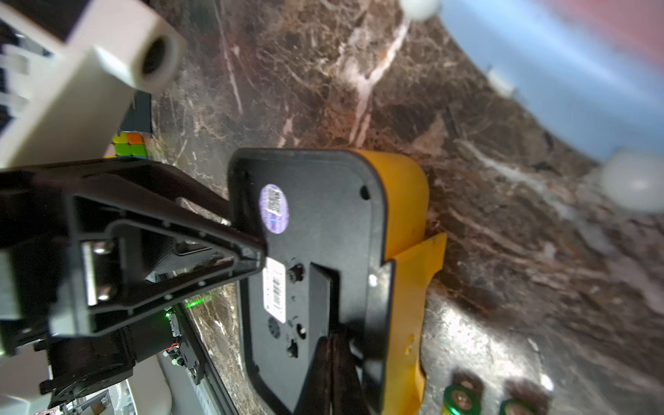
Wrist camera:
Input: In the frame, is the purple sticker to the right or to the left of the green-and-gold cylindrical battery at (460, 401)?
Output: left
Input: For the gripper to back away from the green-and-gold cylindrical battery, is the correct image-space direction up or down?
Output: up
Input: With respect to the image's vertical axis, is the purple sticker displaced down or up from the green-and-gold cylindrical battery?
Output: up
